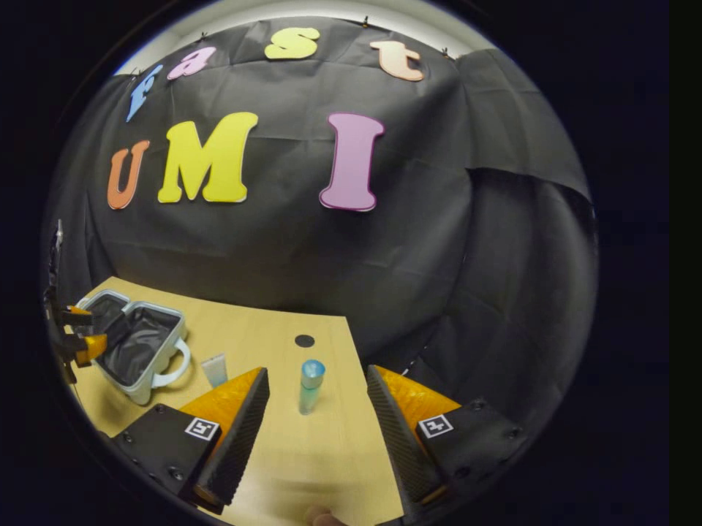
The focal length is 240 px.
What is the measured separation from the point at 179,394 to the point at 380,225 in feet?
2.375

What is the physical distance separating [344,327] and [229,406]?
25.24 inches

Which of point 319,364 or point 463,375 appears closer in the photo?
point 319,364

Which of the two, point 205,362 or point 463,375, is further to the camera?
point 463,375

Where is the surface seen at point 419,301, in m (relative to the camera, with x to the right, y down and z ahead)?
(0.249, 0.154, 0.793)

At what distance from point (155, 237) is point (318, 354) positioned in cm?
68.4

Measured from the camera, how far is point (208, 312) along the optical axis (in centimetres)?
61.3

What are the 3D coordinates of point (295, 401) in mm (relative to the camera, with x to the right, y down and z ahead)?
(-105, 326, 385)

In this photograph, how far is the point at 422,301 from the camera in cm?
79.7

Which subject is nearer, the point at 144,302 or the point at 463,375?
the point at 144,302

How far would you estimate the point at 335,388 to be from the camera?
446 millimetres

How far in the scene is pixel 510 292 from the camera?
1.907 ft

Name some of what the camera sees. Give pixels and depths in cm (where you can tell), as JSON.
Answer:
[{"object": "tube", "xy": [214, 370], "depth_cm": 28.5}, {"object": "yellow wooden table", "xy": [282, 446]}]

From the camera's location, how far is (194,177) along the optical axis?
52.1cm

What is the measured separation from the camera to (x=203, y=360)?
1.387ft

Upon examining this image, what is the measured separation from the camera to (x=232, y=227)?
590 mm

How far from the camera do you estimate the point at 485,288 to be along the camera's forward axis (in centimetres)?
67.5

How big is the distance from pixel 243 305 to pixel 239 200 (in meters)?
0.388
